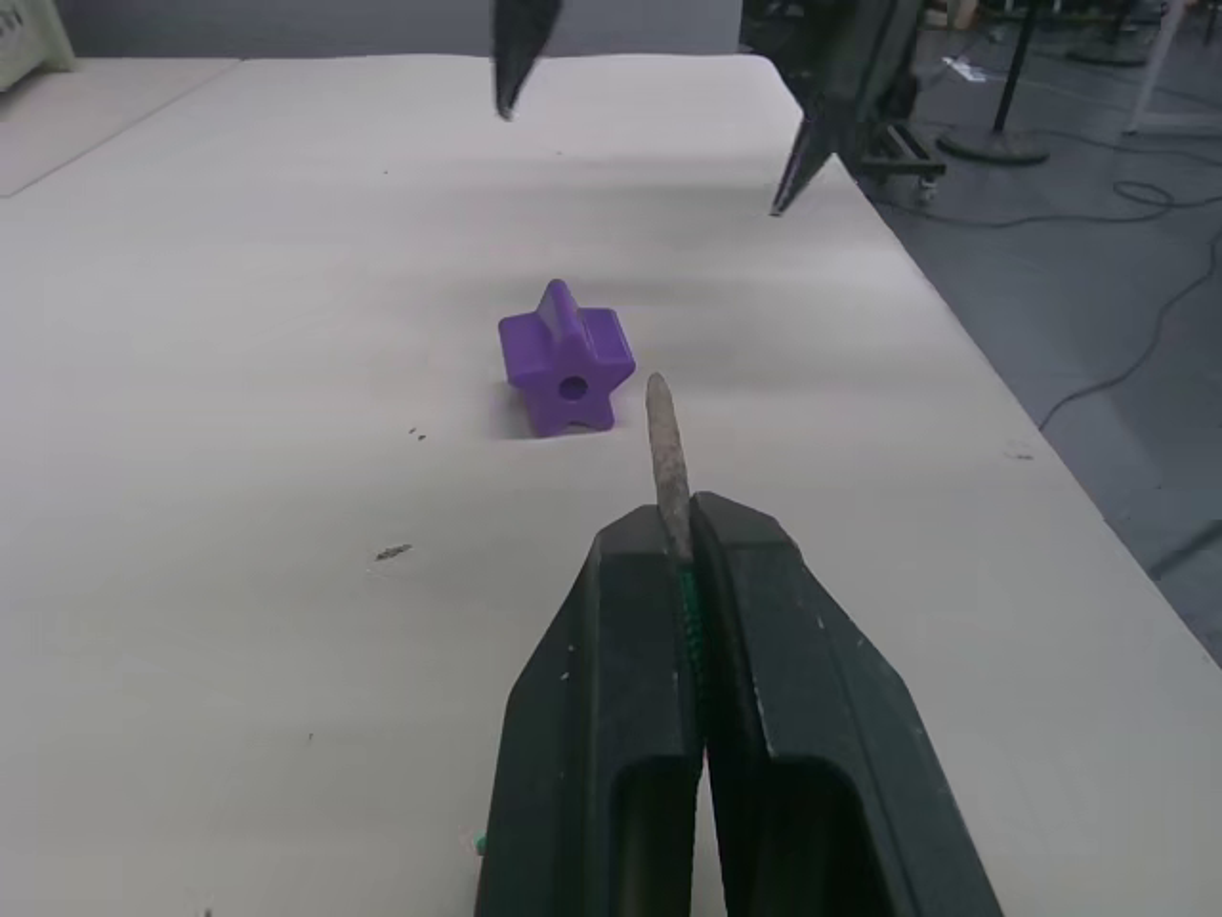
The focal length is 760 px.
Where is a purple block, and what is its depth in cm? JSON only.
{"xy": [566, 352], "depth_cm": 18.6}
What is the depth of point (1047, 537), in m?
0.173
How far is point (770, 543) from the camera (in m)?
0.079
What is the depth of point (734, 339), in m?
0.240
